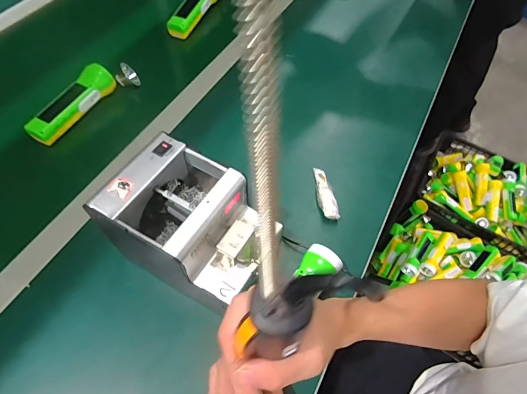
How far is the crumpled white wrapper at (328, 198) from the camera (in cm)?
55.9
